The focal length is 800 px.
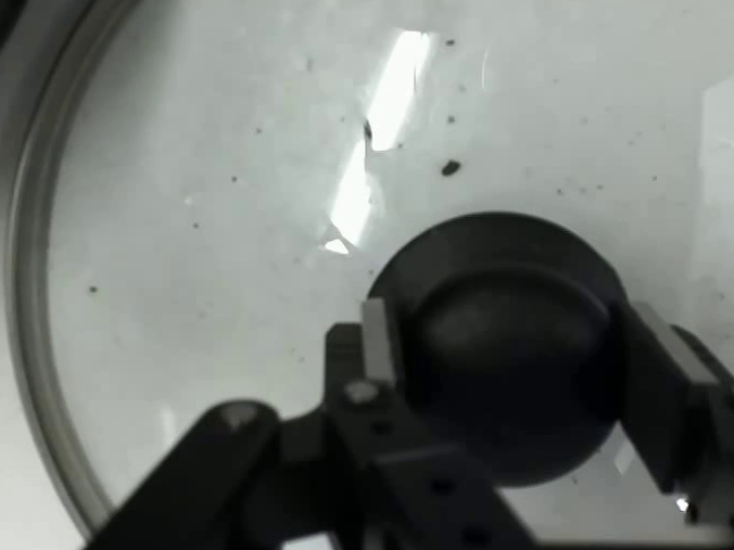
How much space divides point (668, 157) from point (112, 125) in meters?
0.144

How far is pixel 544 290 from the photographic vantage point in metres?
0.158

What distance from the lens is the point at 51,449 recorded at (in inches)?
8.85

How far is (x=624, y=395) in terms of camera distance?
0.532 ft

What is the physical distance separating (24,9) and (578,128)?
0.147m

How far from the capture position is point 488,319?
156mm

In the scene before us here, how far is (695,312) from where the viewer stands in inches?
8.21

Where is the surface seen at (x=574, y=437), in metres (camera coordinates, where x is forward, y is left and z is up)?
(0.160, -0.041, -0.032)

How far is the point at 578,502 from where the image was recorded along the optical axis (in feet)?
0.721

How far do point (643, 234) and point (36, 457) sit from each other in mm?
182

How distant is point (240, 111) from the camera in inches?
8.17

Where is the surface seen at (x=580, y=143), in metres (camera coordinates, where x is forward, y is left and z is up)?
(0.202, -0.054, 0.033)

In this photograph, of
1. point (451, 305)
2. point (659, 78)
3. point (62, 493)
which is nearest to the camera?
point (451, 305)

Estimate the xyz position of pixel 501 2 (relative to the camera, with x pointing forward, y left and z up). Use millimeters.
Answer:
(198, -33, 68)

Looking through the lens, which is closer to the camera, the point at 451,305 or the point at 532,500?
the point at 451,305

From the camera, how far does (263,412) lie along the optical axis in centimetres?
11.9

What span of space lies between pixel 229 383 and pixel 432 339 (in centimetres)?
8.4

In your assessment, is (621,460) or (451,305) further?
(621,460)

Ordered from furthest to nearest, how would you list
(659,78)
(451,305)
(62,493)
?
(62,493) > (659,78) > (451,305)

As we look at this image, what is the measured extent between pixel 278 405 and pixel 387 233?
2.25 inches

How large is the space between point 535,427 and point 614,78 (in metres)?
0.093

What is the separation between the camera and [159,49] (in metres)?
0.206
